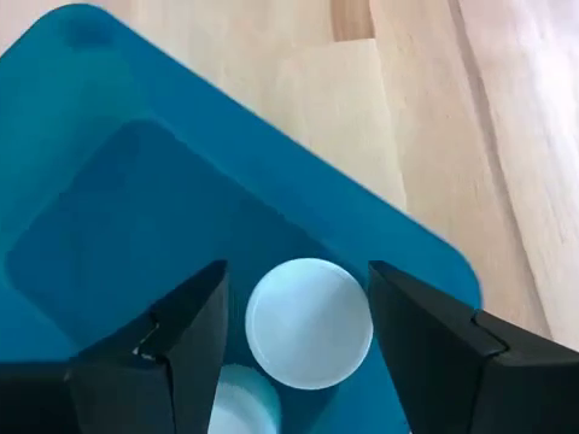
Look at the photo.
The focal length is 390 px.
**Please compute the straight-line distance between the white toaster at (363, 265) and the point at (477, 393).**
I don't see a white toaster.

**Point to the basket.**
(66, 181)

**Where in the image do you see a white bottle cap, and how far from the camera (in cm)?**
(310, 323), 8.9 cm

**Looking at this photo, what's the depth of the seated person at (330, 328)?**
I can't answer that: there isn't a seated person in the photo.

